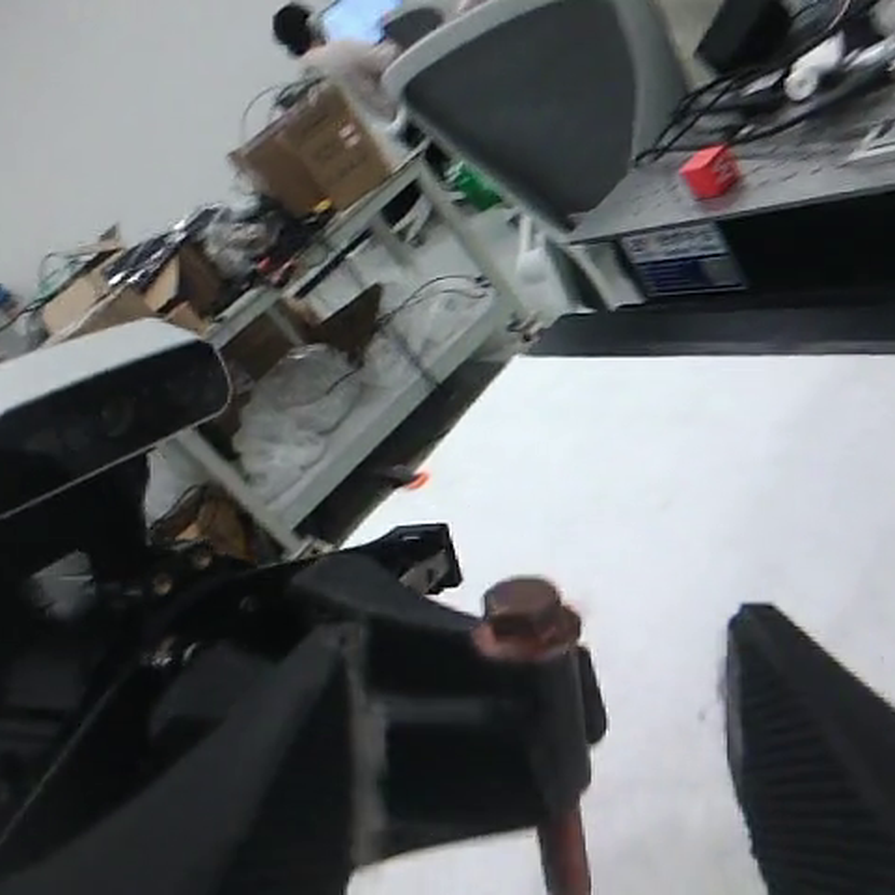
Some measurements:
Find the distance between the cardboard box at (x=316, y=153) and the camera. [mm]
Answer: Somewhere near 2080 mm.
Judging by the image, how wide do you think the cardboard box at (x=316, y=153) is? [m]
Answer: 0.265 m or so.
